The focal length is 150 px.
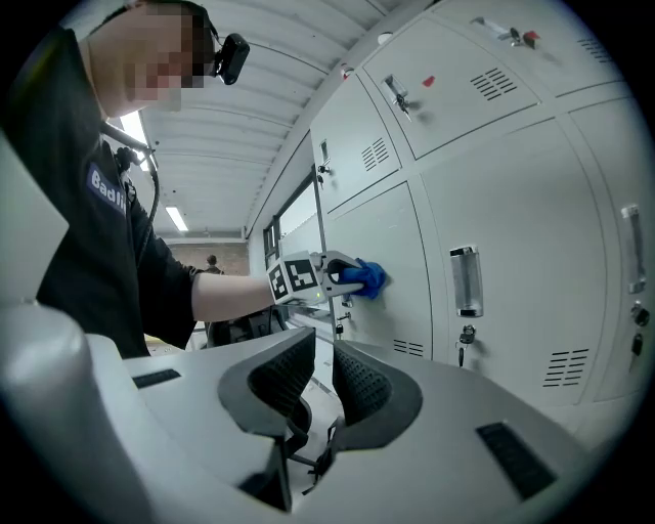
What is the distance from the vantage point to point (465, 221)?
19.3 centimetres

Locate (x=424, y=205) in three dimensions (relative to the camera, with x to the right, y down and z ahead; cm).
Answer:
(17.8, -9.6, 24.6)

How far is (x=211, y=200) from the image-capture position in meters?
2.38

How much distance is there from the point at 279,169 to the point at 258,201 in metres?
1.05

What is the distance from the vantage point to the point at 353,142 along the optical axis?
1.203ft

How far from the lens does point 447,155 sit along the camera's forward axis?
0.20m

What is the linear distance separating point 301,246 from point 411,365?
2365 millimetres

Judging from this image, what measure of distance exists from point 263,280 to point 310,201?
201.3 centimetres

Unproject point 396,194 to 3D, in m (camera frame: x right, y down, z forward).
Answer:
(0.144, -0.130, 0.289)

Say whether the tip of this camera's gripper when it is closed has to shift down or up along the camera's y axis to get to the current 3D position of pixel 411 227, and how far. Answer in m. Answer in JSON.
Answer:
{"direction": "up", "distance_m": 0.111}

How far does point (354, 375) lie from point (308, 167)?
2.28m

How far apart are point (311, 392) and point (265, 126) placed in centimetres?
300.2

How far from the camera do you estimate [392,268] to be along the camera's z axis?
0.31m

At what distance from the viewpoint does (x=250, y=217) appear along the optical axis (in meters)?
3.28

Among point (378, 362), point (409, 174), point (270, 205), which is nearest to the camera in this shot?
point (378, 362)

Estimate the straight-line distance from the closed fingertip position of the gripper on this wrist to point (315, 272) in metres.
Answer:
0.17

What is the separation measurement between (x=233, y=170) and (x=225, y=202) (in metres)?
0.93

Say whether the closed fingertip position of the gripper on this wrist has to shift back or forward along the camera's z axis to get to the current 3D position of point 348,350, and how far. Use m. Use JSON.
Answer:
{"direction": "back", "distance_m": 0.021}

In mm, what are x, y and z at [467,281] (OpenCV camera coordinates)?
(224, 38, 195)

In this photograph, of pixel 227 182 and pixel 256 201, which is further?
pixel 256 201

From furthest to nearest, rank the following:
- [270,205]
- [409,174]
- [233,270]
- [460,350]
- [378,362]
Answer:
1. [233,270]
2. [270,205]
3. [409,174]
4. [460,350]
5. [378,362]

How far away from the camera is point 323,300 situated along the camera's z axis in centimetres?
26.8

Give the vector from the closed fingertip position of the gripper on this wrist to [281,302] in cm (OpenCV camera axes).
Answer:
(-6.9, 2.3, 14.8)

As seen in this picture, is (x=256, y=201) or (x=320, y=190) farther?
(x=256, y=201)

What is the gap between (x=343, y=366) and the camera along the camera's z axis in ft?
0.28

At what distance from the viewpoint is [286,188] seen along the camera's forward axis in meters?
2.31

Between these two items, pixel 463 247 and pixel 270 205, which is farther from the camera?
pixel 270 205
